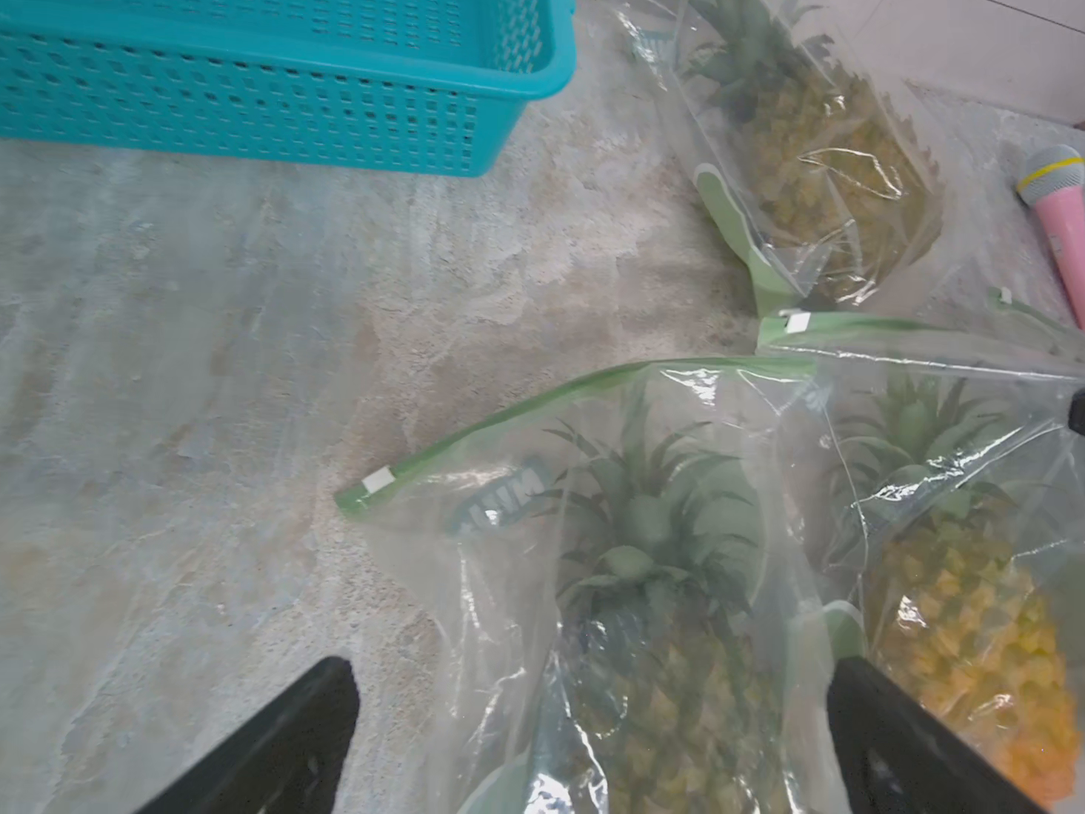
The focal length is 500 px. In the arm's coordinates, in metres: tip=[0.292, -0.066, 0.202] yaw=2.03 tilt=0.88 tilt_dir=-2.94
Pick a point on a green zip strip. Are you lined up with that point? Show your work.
Green zip strip: at (356, 501)
Where the gripper would land, going straight down: (495, 625)
Error right in the image ≈ -0.076 m
Error up in the image ≈ 0.056 m
Image right, in the arm's axes = (cos(yaw), sin(yaw)) = (cos(2.03), sin(2.03)) = (-0.443, 0.896)
Image up, in the arm's axes = (-sin(yaw), cos(yaw)) = (-0.896, -0.443)
Move = error right × image right + error up × image up = -0.076 × (-0.443, 0.896) + 0.056 × (-0.896, -0.443) = (-0.017, -0.093) m
New position = tip + move = (0.292, -0.066) + (-0.017, -0.093) = (0.275, -0.159) m
Distance to move = √((-0.017)² + (-0.093)²) = 0.095 m
Lined up (within 0.02 m)? 0.095 ≥ 0.02, so no
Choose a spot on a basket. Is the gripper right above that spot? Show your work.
Basket: at (212, 68)
Where the gripper would land, going straight down: (495, 625)
Error right in the image ≈ -0.151 m
Error up in the image ≈ 0.223 m
Image right, in the arm's axes = (cos(yaw), sin(yaw)) = (cos(2.03), sin(2.03)) = (-0.443, 0.896)
Image up, in the arm's axes = (-sin(yaw), cos(yaw)) = (-0.896, -0.443)
Move = error right × image right + error up × image up = -0.151 × (-0.443, 0.896) + 0.223 × (-0.896, -0.443) = (-0.133, -0.234) m
New position = tip + move = (0.292, -0.066) + (-0.133, -0.234) = (0.159, -0.300) m
Distance to move = √((-0.133)² + (-0.234)²) = 0.269 m
Lined up (within 0.02 m)? 0.269 ≥ 0.02, so no
